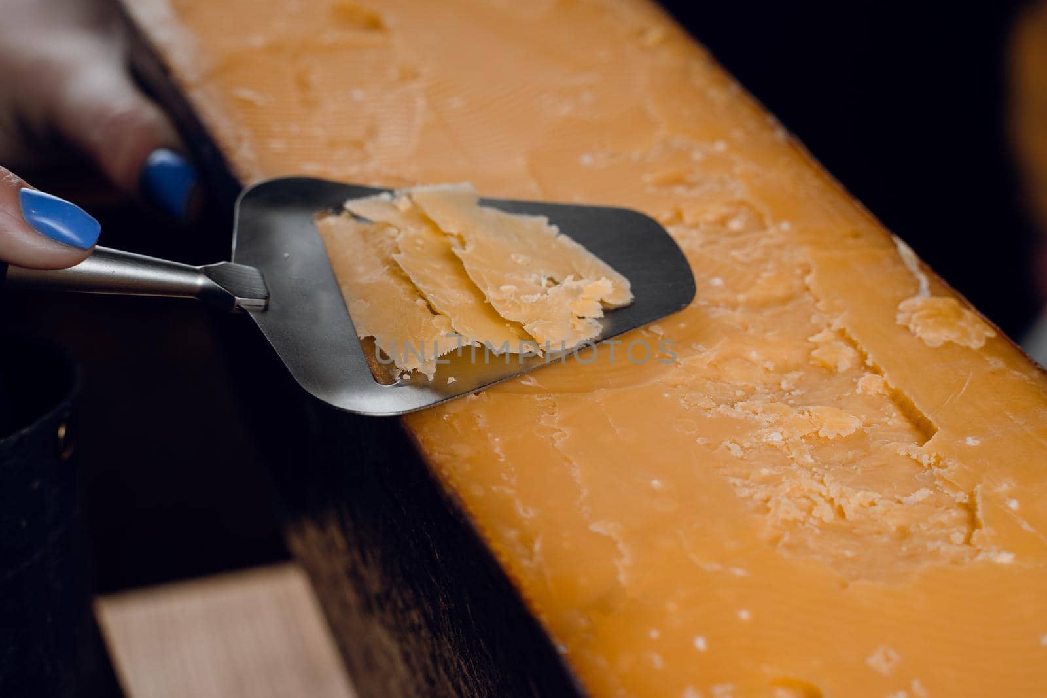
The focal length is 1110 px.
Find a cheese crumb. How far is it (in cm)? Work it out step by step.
Pixel: (942, 321)
Edge pixels: (898, 309), (994, 336)
Size in pixels = √((994 - 898)² + (336 - 309)²) = 100 px
Physical size ≈ 2.2 cm
Distance = focal length × physical size / size in pixels = 1110 × 2.2 / 100 = 24.4 cm
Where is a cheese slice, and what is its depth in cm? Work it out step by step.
Pixel: (527, 267)
Edge pixels: (411, 190), (598, 324)
Size in pixels = √((598 - 411)² + (324 - 190)²) = 230 px
Physical size ≈ 4.9 cm
Distance = focal length × physical size / size in pixels = 1110 × 4.9 / 230 = 23.6 cm
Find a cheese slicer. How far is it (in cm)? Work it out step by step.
Pixel: (319, 308)
Edge pixels: (0, 277), (691, 292)
Size in pixels = √((691 - 0)² + (292 - 277)²) = 691 px
Physical size ≈ 14.3 cm
Distance = focal length × physical size / size in pixels = 1110 × 14.3 / 691 = 23.0 cm
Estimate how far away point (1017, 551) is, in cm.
20.4
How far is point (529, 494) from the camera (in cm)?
20.7
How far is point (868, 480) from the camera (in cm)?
21.3
